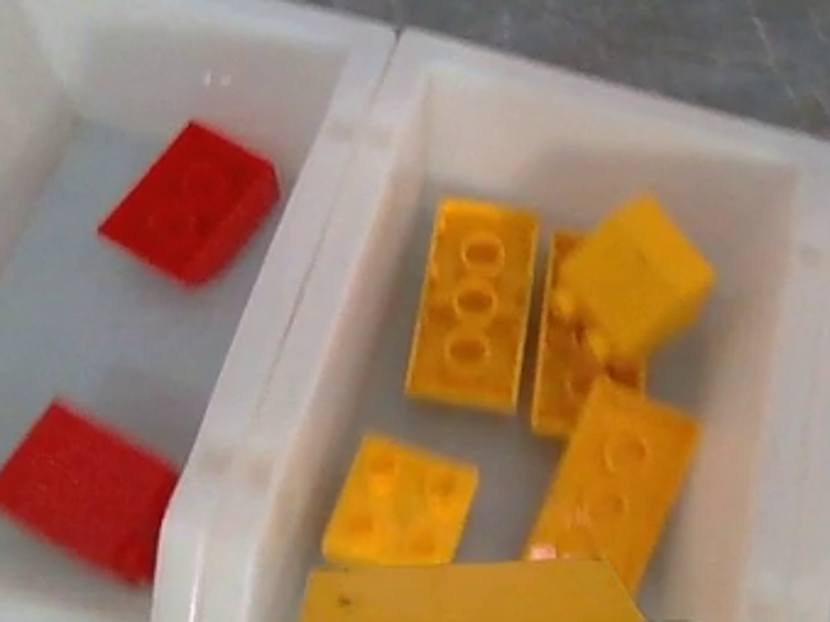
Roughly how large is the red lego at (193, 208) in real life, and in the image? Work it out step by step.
Physical size ~ 4.6 cm
Edges: (149, 263), (243, 147)
Size in the image = sqrt((243 - 149)**2 + (263 - 147)**2) = 149 px
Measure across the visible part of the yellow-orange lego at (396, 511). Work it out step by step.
Physical size ~ 3.2 cm
Edges: (340, 494), (462, 532)
Size in the image = sqrt((462 - 340)**2 + (532 - 494)**2) = 128 px
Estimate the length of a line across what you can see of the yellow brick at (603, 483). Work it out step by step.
Physical size ~ 3.3 cm
Edges: (559, 464), (669, 511)
Size in the image = sqrt((669 - 559)**2 + (511 - 464)**2) = 120 px
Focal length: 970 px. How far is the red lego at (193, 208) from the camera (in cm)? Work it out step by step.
Depth = focal length * physical size / size in the image = 970 * 4.6 / 149 = 29.9 cm
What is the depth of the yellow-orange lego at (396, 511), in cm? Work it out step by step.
Depth = focal length * physical size / size in the image = 970 * 3.2 / 128 = 24.2 cm
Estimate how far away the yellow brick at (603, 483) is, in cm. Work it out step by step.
Depth = focal length * physical size / size in the image = 970 * 3.3 / 120 = 26.7 cm
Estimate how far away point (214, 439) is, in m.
0.208
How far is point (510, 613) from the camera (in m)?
0.082
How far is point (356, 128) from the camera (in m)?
0.242
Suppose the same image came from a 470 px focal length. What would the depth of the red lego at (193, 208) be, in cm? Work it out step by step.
Depth = focal length * physical size / size in the image = 470 * 4.6 / 149 = 14.5 cm
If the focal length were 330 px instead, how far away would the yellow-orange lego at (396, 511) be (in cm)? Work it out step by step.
Depth = focal length * physical size / size in the image = 330 * 3.2 / 128 = 8.2 cm
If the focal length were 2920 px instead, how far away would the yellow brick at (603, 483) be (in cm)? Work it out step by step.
Depth = focal length * physical size / size in the image = 2920 * 3.3 / 120 = 80.3 cm
